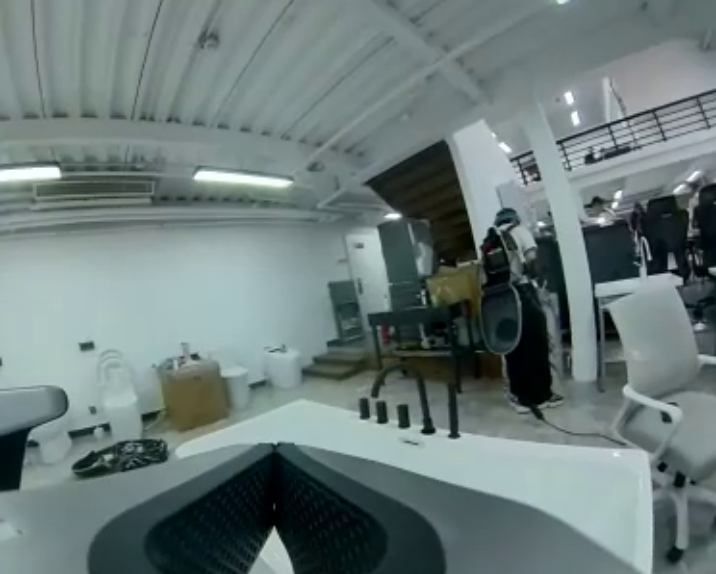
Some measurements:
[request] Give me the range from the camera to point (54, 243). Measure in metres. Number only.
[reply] 2.19
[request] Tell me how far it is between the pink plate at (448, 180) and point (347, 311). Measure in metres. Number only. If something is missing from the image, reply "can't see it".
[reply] can't see it
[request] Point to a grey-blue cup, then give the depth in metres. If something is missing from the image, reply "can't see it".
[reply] can't see it
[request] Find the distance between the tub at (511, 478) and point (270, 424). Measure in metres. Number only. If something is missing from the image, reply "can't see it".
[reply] 0.99
